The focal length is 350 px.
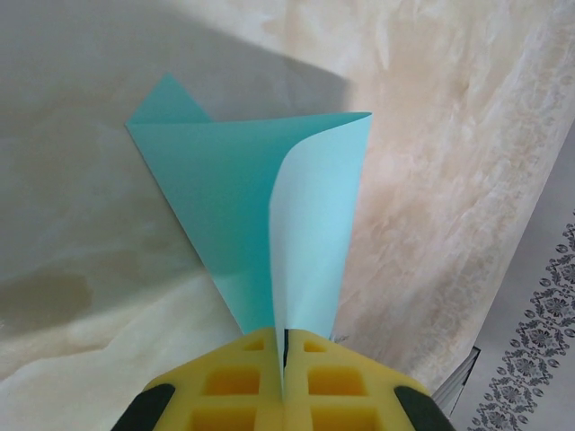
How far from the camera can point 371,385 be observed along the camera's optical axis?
64 mm

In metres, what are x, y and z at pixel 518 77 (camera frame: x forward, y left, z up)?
(0.248, -0.168, 0.100)

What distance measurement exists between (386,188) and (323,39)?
0.277ft

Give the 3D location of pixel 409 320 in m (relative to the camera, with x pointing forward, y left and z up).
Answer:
(0.279, -0.101, -0.080)

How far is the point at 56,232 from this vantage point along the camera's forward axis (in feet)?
0.25

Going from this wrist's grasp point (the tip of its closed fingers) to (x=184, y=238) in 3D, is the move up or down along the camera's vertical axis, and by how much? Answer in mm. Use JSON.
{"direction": "up", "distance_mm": 29}

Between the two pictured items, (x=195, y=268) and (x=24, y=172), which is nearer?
(x=24, y=172)

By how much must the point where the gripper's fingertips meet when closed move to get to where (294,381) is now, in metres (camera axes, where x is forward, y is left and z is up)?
(-0.029, -0.002, 0.004)

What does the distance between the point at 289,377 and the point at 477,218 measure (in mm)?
297

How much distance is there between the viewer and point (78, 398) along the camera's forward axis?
9.6cm

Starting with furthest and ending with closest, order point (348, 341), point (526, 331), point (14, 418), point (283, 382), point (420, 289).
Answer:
point (526, 331), point (420, 289), point (348, 341), point (14, 418), point (283, 382)

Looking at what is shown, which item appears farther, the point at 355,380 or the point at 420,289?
the point at 420,289

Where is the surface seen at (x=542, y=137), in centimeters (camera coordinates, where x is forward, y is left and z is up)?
(37.0, -27.6, 8.6)

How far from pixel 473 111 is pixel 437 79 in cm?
6.3

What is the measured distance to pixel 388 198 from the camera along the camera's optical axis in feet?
0.59

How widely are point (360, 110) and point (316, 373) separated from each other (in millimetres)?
100

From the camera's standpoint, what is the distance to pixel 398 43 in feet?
0.45

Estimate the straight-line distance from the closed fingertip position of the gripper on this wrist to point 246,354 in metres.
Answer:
0.02

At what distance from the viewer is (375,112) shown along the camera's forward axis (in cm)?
14.3

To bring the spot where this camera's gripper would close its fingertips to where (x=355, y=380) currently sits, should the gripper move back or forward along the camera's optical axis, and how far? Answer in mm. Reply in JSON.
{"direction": "back", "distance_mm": 24}

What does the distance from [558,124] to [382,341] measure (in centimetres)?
34.6

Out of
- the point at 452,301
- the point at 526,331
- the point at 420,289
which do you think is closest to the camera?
the point at 420,289

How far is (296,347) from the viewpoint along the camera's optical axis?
79mm

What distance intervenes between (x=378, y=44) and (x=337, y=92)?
27mm

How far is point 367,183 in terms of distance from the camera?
0.16m

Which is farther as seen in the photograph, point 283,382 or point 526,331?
point 526,331

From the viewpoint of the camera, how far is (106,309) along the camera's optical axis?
3.64 inches
